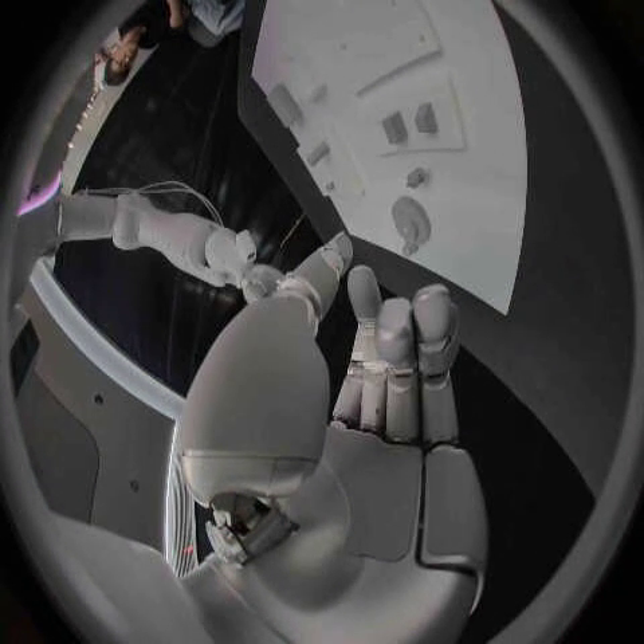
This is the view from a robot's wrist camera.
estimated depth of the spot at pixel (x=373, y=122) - 15.3 centimetres.
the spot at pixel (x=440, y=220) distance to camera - 17.9 centimetres.
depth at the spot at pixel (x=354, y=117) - 16.8 centimetres.
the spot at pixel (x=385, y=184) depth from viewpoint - 22.1 centimetres.
